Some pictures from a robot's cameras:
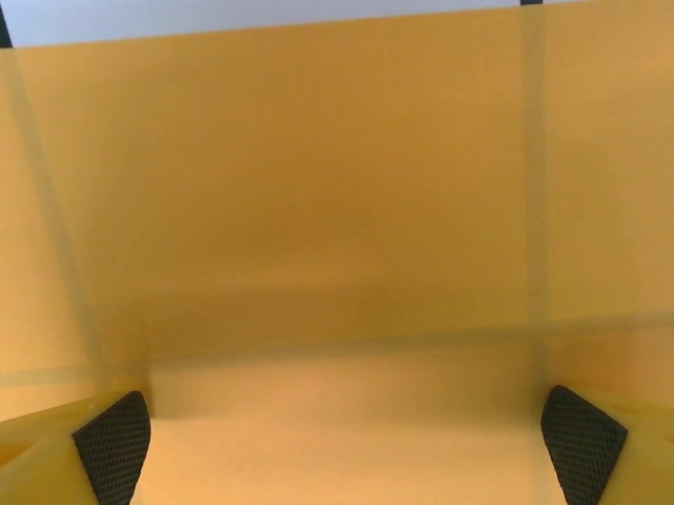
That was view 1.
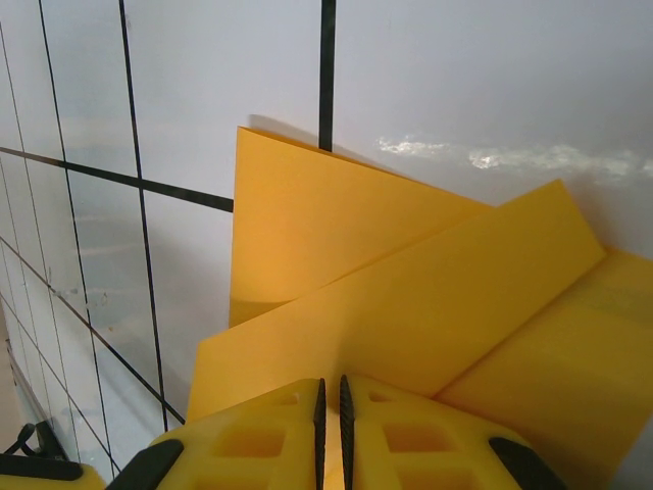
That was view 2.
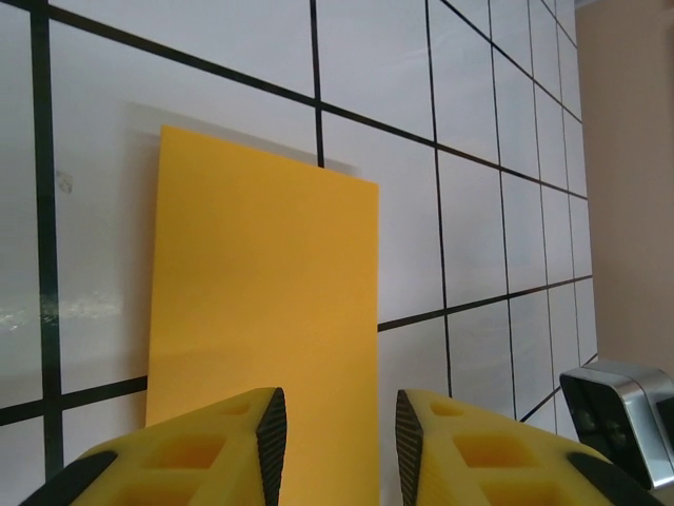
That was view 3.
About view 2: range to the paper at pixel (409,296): 7.7cm
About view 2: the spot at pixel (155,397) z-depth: 19.2cm
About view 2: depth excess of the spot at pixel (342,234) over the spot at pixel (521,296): 2.3cm
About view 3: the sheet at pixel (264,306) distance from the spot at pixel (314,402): 4.5cm
